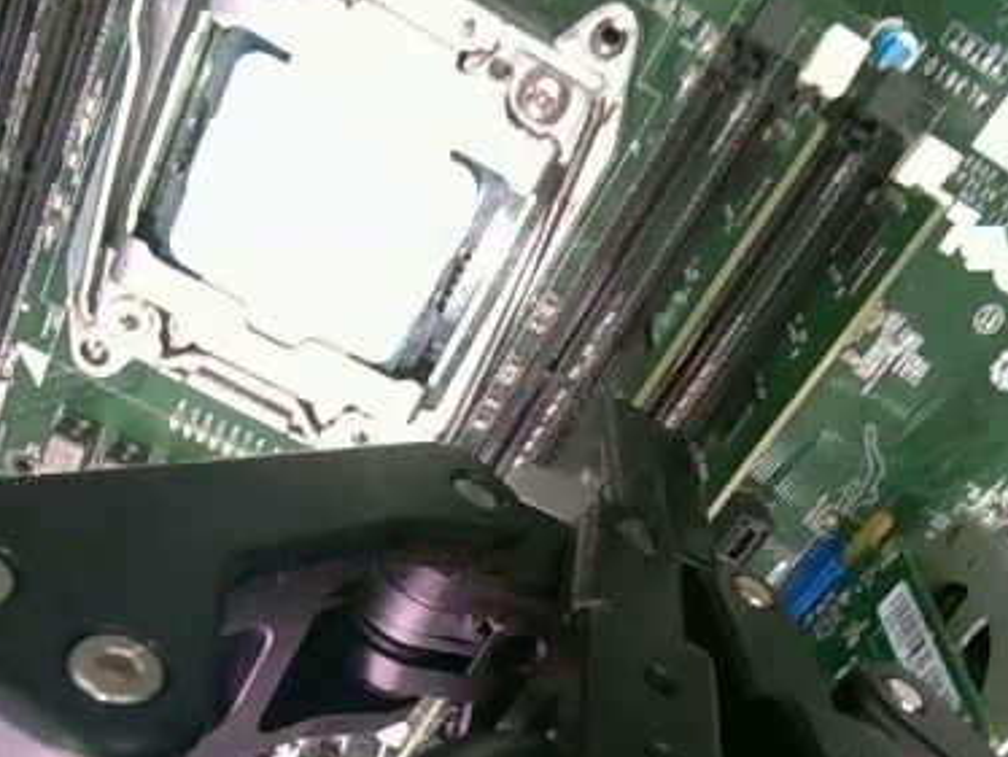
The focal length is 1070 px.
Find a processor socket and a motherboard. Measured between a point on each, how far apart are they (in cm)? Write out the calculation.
Processor socket: pixel (370, 157), depth ≈ 17.3 cm
Motherboard: pixel (985, 206), depth ≈ 18.0 cm
Gap in the image plane ≈ 10.3 cm
Depth gap = 18.0 - 17.3 = 0.7 cm
Distance = sqrt(gap in the image plane^2 + depth gap^2) = sqrt(10.3^2 + 0.7^2) = 10.3 cm
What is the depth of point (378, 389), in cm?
19.5
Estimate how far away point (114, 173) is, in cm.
18.0
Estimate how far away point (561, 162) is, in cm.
17.6
